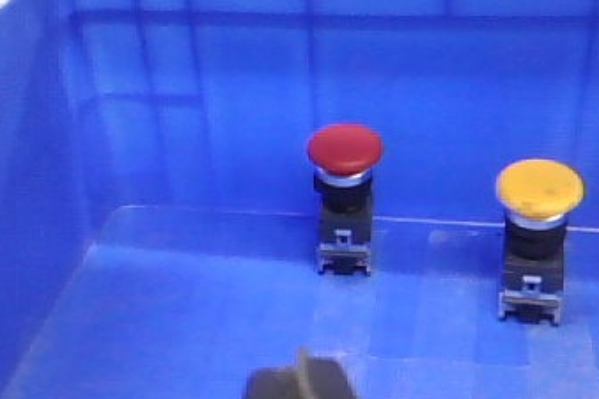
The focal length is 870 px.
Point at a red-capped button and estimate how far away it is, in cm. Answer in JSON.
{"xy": [346, 148], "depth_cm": 41.3}
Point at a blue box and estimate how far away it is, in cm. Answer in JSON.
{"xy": [7, 298], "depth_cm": 39.5}
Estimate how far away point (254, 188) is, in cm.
48.2
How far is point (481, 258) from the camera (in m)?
0.45
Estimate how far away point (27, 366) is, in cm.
40.6
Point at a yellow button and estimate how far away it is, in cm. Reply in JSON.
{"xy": [539, 188], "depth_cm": 37.9}
